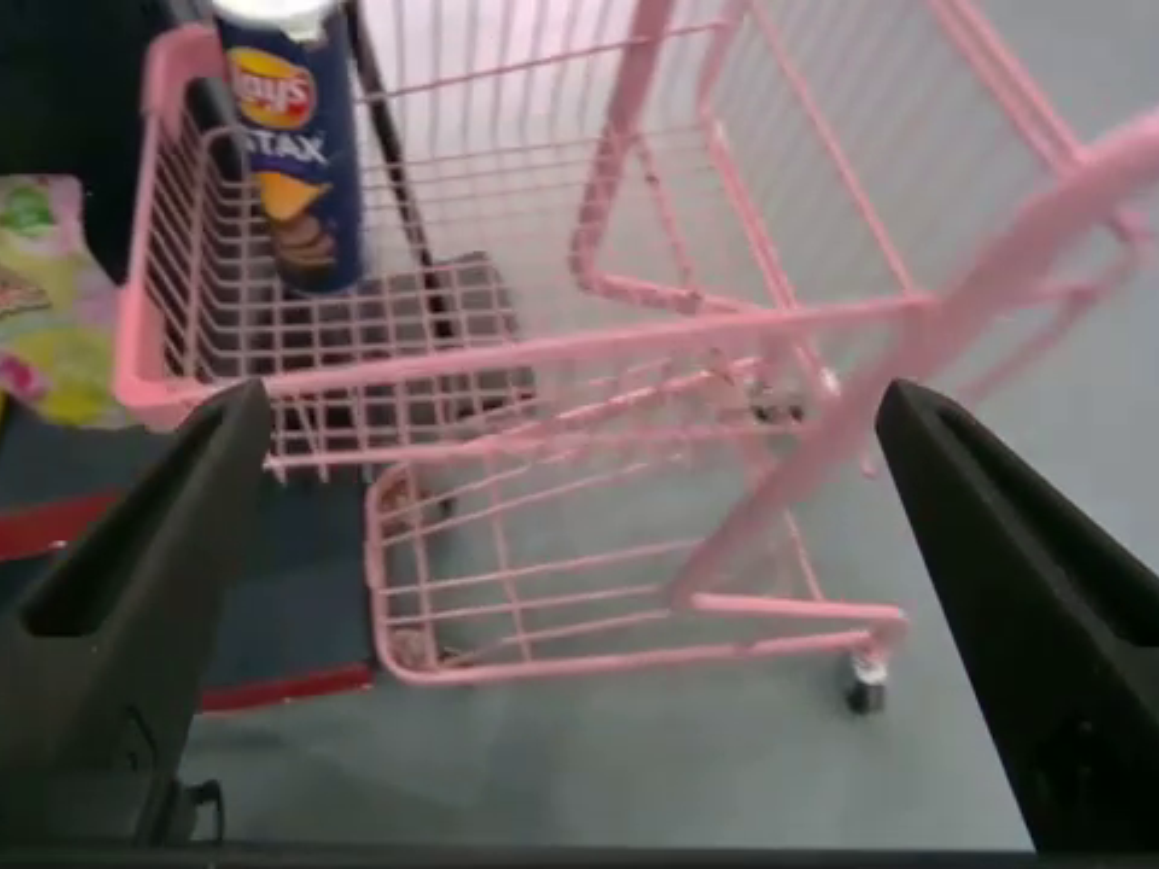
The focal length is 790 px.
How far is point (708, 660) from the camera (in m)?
1.00
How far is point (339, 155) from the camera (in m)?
0.46
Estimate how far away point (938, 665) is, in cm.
96.9
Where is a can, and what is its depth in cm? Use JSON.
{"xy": [283, 35], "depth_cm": 38.8}
